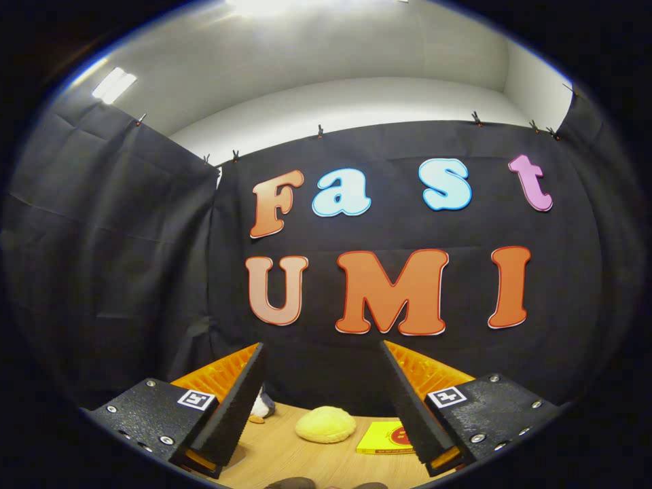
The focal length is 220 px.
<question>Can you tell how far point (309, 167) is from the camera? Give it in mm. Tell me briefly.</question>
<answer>Somewhere near 1002 mm.</answer>
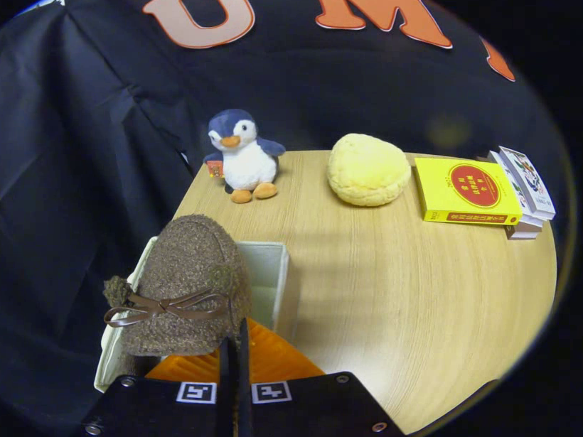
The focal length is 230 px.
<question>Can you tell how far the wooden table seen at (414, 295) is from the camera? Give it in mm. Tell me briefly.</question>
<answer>Somewhere near 337 mm.</answer>
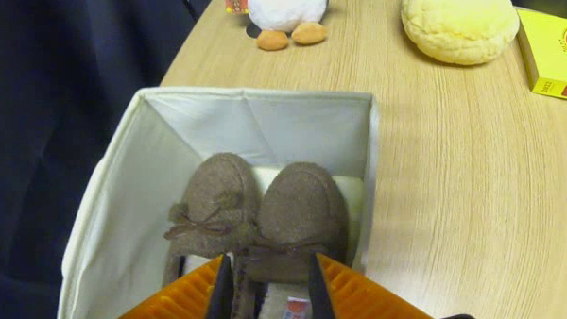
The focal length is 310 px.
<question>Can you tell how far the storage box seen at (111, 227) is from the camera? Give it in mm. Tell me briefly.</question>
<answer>Somewhere near 220 mm.</answer>
